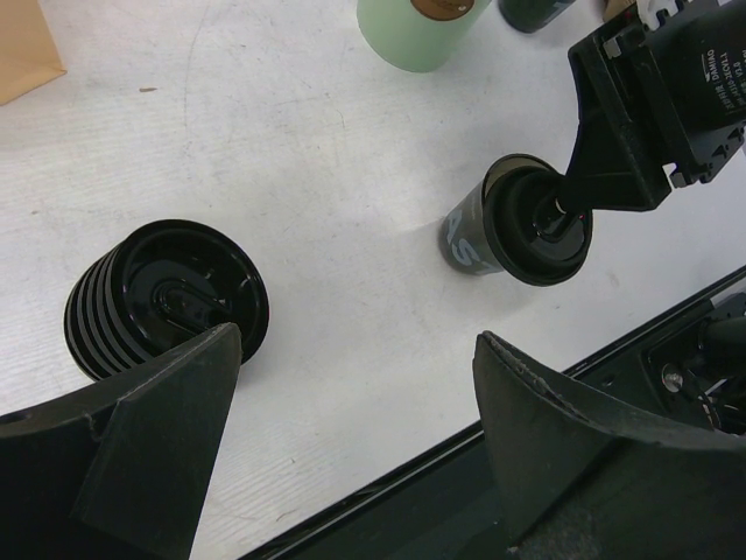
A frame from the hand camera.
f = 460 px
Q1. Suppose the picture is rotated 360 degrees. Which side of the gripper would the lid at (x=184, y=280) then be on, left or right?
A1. Left.

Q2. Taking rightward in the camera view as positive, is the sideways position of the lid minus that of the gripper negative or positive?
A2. Negative.

